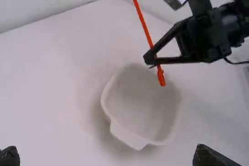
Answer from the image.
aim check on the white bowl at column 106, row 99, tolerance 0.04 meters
No
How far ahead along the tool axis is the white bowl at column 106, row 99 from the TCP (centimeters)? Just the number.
22.0
